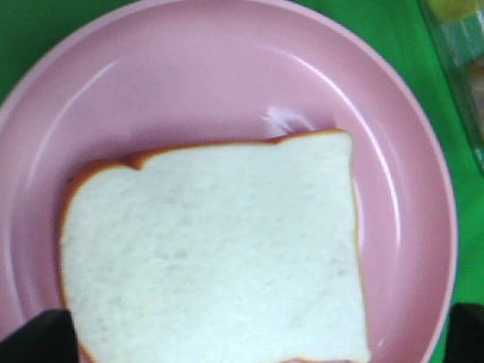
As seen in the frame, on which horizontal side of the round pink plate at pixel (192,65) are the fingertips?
Right

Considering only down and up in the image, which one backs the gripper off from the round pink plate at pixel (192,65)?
Down

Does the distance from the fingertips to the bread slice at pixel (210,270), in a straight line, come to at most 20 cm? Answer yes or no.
Yes

